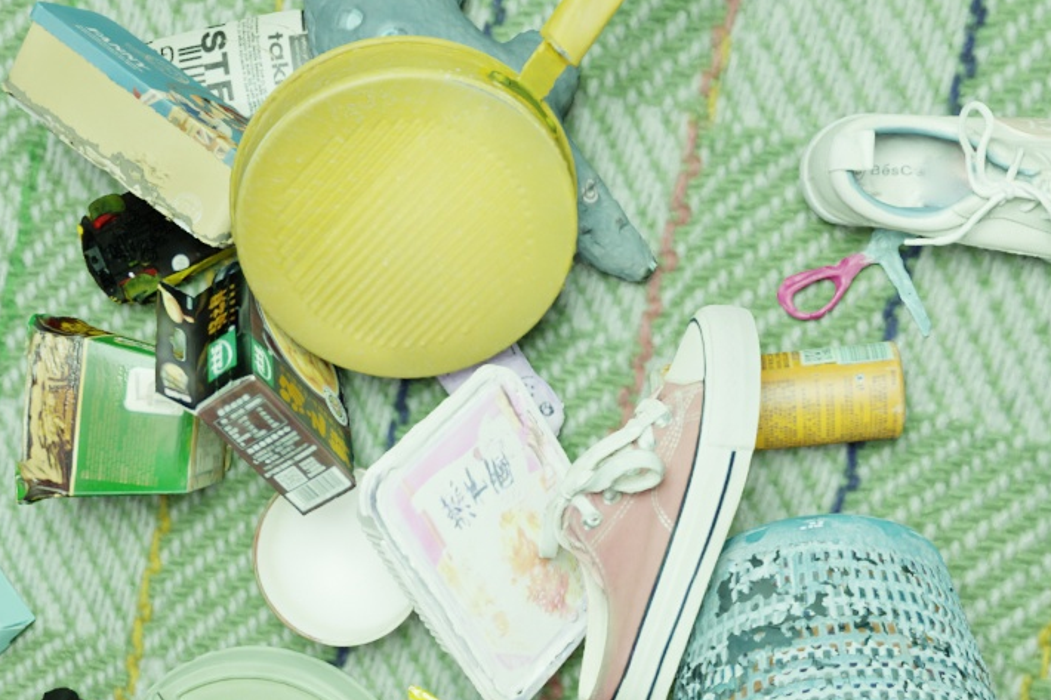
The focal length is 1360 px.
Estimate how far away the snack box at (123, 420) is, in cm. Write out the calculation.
Endpoints: (19, 455), (229, 455)
True size ≈ 13.3 cm
Size in the image = 229 - 19 = 210 px
Distance from the camera = focal length × true size / size in the image = 1360 × 13.3 / 210 = 86.1 cm
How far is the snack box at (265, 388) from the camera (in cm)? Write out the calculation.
Endpoints: (160, 284), (351, 488)
True size ≈ 16.5 cm
Size in the image = √((351 - 160)² + (488 - 284)²) = 279 px
Distance from the camera = focal length × true size / size in the image = 1360 × 16.5 / 279 = 80.4 cm
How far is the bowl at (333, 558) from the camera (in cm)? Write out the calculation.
Endpoints: (280, 496), (353, 647)
True size ≈ 10.7 cm
Size in the image = √((353 - 280)² + (647 - 496)²) = 168 px
Distance from the camera = focal length × true size / size in the image = 1360 × 10.7 / 168 = 86.6 cm
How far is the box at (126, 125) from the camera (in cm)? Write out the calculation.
Endpoints: (37, 3), (227, 244)
True size ≈ 18.3 cm
Size in the image = √((227 - 37)² + (244 - 3)²) = 307 px
Distance from the camera = focal length × true size / size in the image = 1360 × 18.3 / 307 = 81.1 cm
